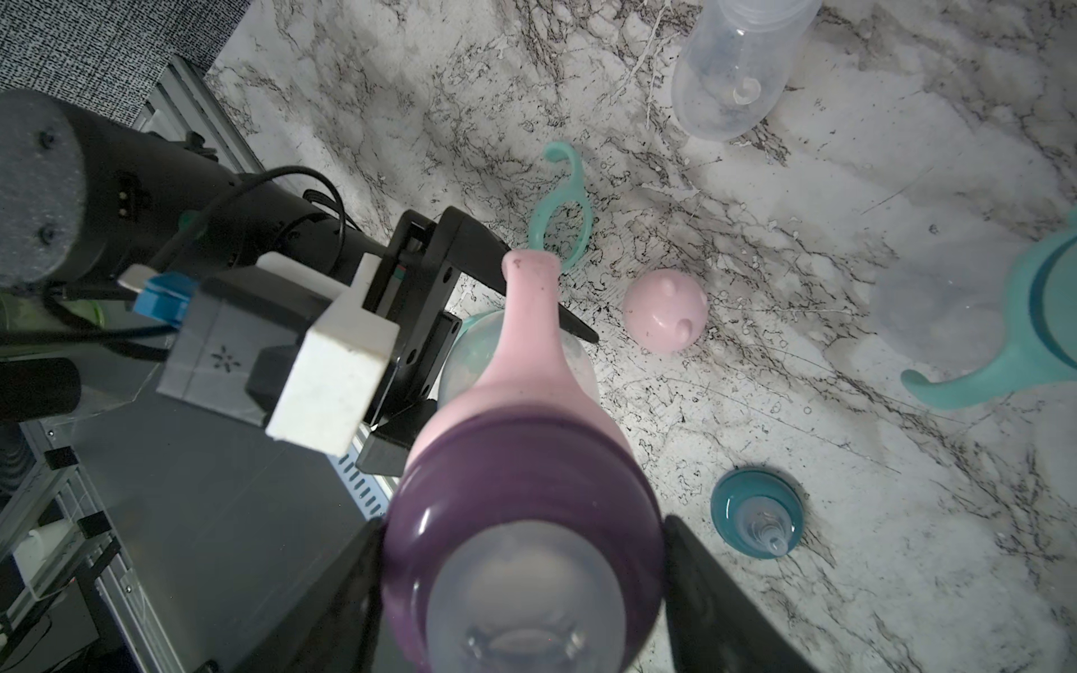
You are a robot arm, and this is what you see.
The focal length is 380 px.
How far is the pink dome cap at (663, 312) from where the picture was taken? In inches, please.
Around 11.3 inches.
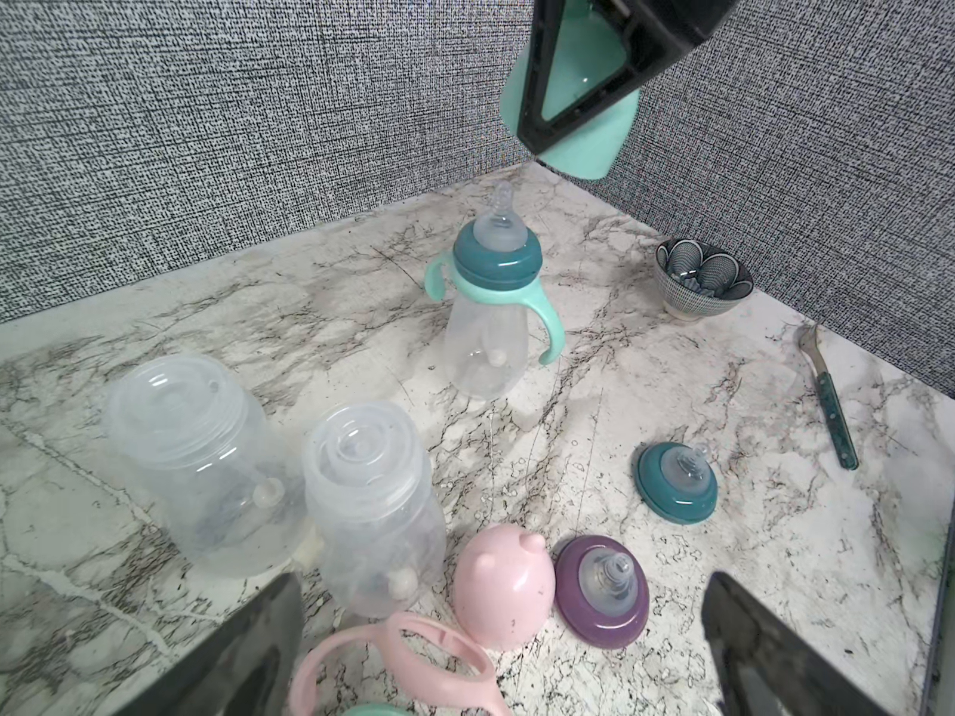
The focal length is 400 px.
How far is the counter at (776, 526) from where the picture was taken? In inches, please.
Around 12.9 inches.
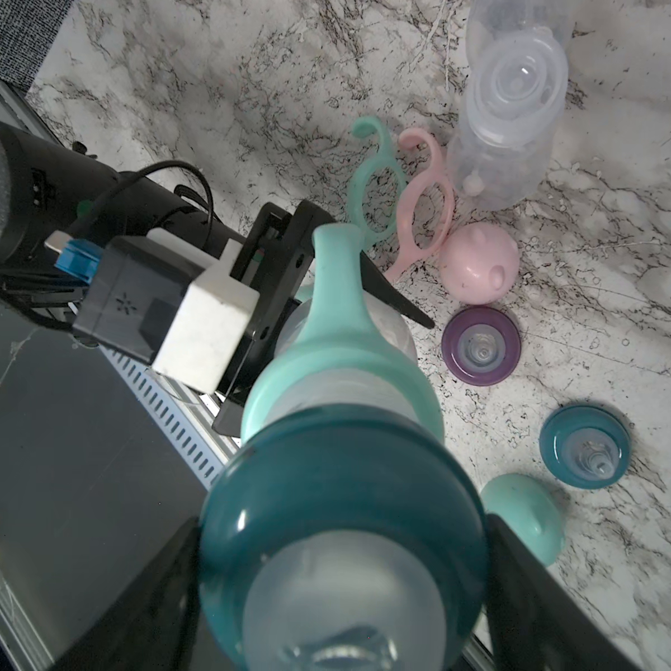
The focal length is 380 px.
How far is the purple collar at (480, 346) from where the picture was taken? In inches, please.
Around 12.9 inches.
